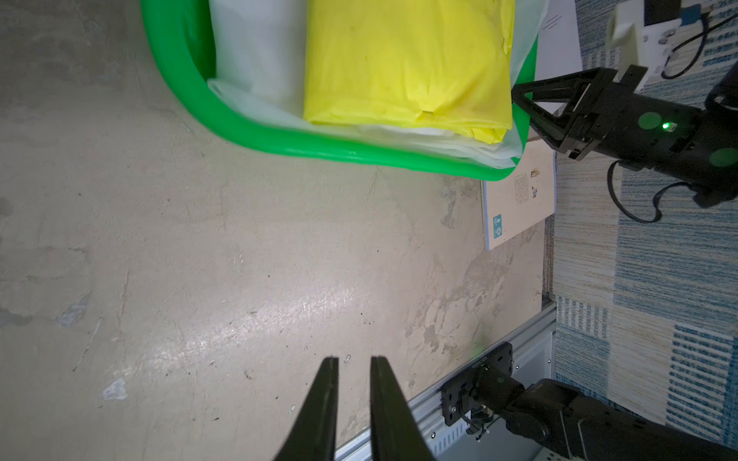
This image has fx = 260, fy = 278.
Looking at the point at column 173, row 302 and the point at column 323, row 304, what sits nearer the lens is the point at column 173, row 302.
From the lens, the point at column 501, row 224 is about 46.8cm away.
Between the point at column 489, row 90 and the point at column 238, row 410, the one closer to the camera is the point at column 489, row 90.
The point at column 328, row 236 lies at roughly 29.6cm from the camera.
